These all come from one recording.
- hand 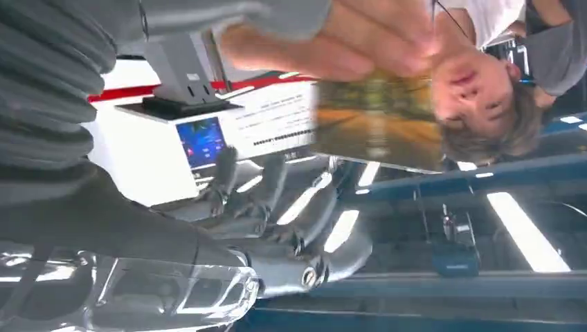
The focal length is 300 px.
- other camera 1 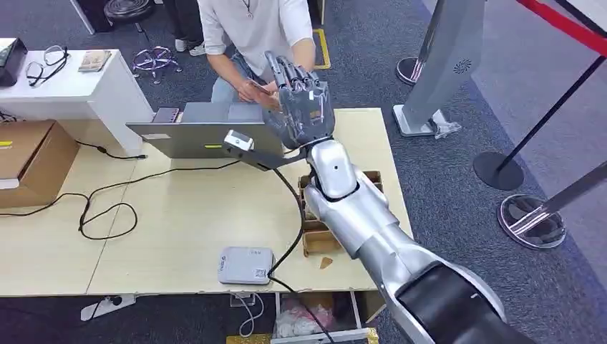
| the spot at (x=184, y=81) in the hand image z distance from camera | 1.57 m |
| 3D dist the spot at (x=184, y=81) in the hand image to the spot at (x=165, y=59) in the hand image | 0.14 m |
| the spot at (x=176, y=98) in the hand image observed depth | 1.54 m |
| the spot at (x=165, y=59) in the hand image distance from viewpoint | 1.52 m |
